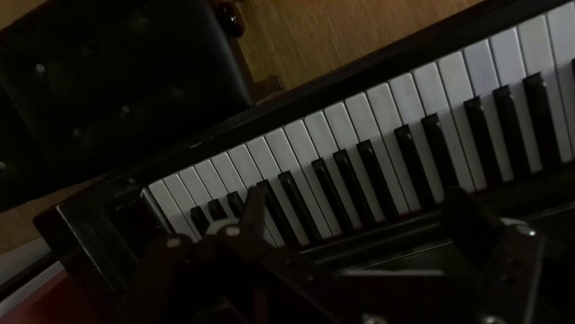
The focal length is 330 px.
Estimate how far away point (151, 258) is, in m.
0.100
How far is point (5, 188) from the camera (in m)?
0.800
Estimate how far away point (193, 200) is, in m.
0.406
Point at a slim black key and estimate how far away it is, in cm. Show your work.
Position in the image: (533, 83)
Opposite edges: (532, 75), (552, 167)
Span in the image = sqrt((552 - 532)**2 + (167 - 75)**2) = 94 px
Physical span ~ 9.6 cm
Distance from the camera = focal length * physical span / span in the image = 330 * 9.6 / 94 = 33.7 cm
